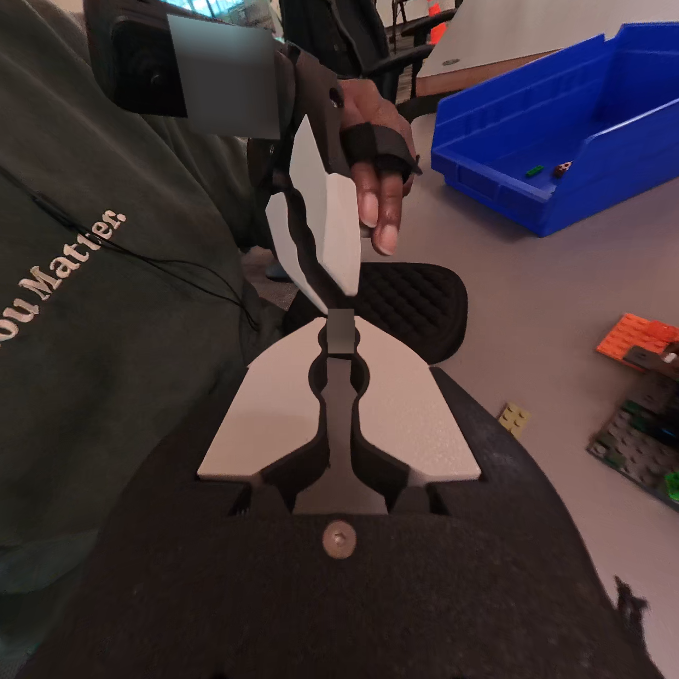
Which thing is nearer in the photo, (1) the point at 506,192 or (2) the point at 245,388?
(2) the point at 245,388

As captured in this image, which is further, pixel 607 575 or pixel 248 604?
pixel 607 575

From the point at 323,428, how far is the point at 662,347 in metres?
0.284

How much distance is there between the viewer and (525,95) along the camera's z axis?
393mm

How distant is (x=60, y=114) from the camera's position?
0.674 ft

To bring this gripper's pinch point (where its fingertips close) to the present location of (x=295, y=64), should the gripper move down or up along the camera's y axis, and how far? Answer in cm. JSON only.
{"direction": "up", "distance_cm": 14.2}

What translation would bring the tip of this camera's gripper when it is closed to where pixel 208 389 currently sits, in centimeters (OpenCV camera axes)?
(-10.6, 4.9, 8.5)

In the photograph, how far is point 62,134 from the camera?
0.670 feet

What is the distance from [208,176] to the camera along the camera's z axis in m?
0.340

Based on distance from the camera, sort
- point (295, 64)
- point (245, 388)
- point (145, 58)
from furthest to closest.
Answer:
point (295, 64) > point (145, 58) > point (245, 388)

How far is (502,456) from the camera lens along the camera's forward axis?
2.66 inches

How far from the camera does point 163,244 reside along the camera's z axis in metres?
0.243

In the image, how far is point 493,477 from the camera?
0.207ft

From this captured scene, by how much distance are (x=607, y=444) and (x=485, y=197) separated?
0.294 m

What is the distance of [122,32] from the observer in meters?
0.123

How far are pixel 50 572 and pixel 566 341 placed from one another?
0.430 metres

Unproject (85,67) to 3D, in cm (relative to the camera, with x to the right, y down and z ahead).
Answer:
(-19.6, -21.0, 22.0)

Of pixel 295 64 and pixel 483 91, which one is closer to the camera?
pixel 295 64

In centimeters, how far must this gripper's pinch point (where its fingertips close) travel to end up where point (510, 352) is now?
17.8

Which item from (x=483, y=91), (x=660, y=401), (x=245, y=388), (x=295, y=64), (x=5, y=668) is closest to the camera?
(x=245, y=388)

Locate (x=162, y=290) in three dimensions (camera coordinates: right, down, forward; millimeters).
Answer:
(-147, -41, 237)

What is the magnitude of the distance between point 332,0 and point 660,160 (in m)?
1.168

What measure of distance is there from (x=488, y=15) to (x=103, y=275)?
1247mm

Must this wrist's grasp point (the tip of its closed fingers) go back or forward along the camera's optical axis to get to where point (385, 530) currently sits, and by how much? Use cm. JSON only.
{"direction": "back", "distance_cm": 9.3}

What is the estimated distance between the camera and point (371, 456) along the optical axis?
69mm

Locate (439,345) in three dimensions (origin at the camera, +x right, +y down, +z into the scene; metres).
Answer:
(0.086, 0.005, 0.245)

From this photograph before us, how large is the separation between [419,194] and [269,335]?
1.065 feet
